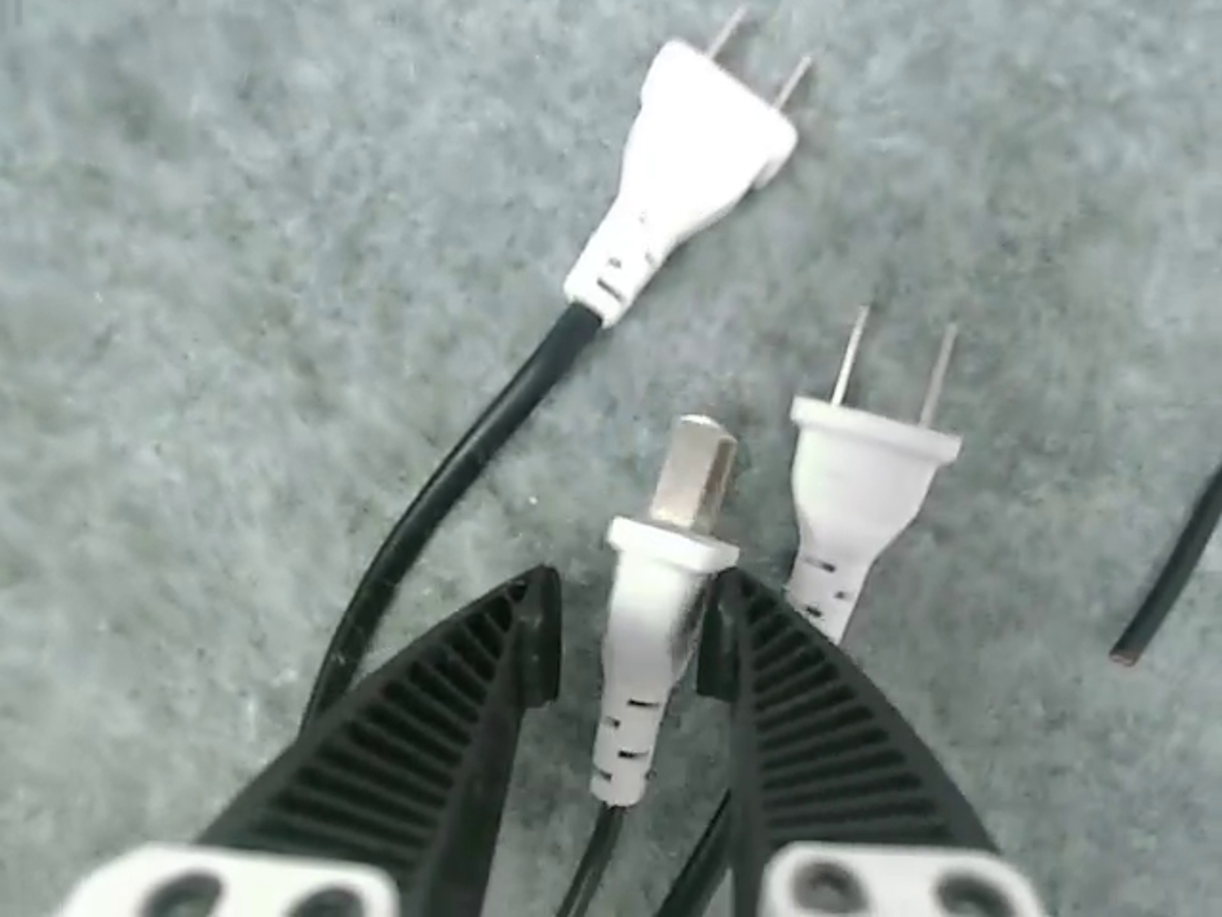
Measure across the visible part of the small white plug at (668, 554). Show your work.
Real size ≈ 5.1 cm
Edges: (595, 737), (720, 427)
Apparent size = √((720 − 595)² + (737 − 427)²) = 334 px
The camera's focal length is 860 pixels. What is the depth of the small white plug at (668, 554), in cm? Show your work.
Depth = focal length × real size ÷ apparent size = 860 × 5.1 ÷ 334 = 13.1 cm
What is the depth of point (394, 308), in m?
0.133
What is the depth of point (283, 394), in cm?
12.9
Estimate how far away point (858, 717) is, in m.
0.099
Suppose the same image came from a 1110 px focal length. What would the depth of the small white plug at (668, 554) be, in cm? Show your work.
Depth = focal length × real size ÷ apparent size = 1110 × 5.1 ÷ 334 = 16.9 cm
